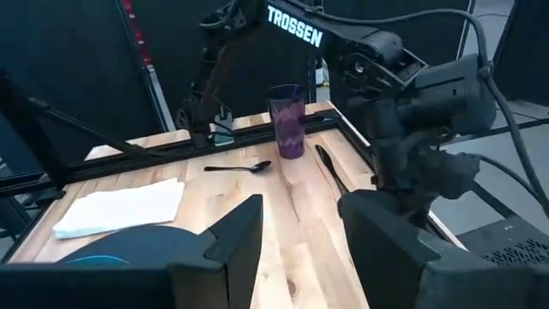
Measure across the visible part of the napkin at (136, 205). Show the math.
Physical size ≈ 25.4 cm
Endpoints: (61, 219), (181, 198)
Size in pixels = sqrt((181 - 61)^2 + (219 - 198)^2) = 122 px
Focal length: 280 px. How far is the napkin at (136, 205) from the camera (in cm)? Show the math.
Distance from the camera = focal length * physical size / size in pixels = 280 * 25.4 / 122 = 58.3 cm
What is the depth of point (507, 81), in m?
2.313
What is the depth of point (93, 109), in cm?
136.5
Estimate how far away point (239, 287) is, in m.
0.068
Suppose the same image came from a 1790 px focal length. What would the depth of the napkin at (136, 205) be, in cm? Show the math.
Distance from the camera = focal length * physical size / size in pixels = 1790 * 25.4 / 122 = 372.7 cm
